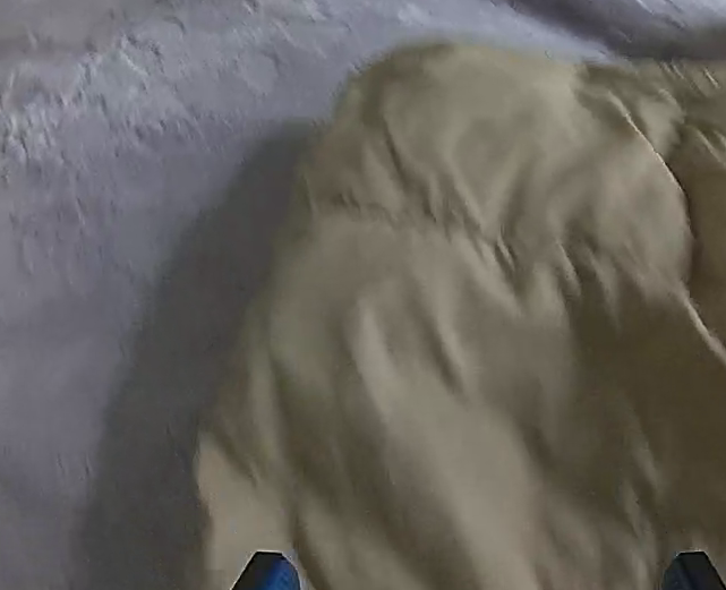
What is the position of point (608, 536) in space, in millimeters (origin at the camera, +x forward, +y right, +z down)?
(142, 54, 53)

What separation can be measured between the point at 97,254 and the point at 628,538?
215 mm

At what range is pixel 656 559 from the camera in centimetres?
13.7

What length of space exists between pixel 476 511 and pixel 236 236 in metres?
0.15

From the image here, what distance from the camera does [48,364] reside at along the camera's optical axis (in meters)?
0.24

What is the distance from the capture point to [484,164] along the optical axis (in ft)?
0.60

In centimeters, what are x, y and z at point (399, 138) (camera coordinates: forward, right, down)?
(19.4, 0.9, -4.4)

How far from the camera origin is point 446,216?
0.18 meters

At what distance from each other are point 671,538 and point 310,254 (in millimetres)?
112

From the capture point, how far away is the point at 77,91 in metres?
0.32

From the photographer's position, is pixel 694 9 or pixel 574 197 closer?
pixel 574 197

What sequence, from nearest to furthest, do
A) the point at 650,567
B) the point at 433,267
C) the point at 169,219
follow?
the point at 650,567 → the point at 433,267 → the point at 169,219

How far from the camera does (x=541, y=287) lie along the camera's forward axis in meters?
0.17

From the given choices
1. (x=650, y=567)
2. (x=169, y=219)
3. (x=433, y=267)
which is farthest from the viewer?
(x=169, y=219)

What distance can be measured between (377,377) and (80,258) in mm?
157

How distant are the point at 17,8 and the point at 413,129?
1.111 feet

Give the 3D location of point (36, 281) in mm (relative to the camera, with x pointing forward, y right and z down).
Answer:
(261, -132, -9)

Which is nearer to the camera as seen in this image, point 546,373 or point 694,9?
point 546,373

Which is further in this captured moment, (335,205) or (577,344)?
(335,205)

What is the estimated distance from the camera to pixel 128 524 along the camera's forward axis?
0.20 meters

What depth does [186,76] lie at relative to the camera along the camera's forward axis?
31.1 cm

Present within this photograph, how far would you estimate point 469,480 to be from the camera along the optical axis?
0.496 feet
